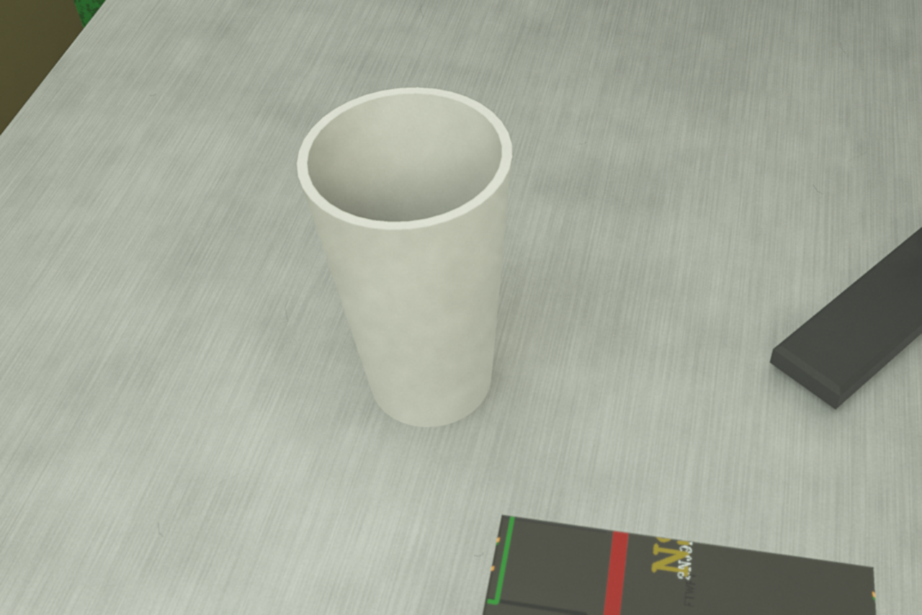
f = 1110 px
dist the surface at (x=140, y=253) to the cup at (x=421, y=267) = 19.1 centimetres
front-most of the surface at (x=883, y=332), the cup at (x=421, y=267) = the cup at (x=421, y=267)
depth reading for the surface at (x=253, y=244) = 47.5 centimetres
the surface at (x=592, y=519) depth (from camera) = 37.8 centimetres
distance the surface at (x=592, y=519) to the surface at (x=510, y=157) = 12.9 centimetres
